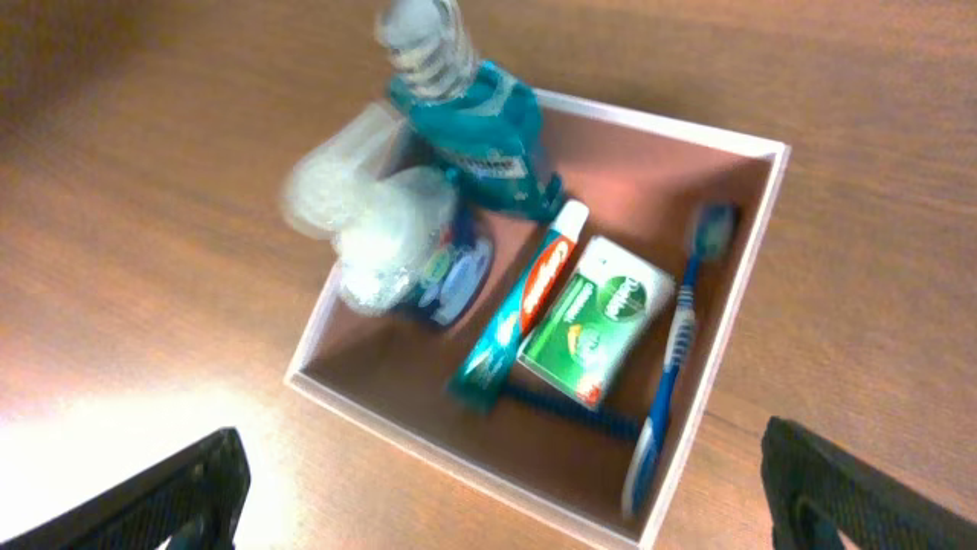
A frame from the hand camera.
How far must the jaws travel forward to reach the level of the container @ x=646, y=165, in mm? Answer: approx. 213 mm
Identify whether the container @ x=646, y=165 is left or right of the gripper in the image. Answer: right
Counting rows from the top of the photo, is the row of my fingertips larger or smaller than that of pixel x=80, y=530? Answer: smaller
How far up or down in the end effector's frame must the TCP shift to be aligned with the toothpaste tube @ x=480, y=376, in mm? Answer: down: 112 mm
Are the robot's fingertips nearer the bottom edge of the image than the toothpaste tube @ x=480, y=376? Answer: yes
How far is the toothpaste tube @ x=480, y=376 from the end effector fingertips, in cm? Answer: approx. 21.0 cm
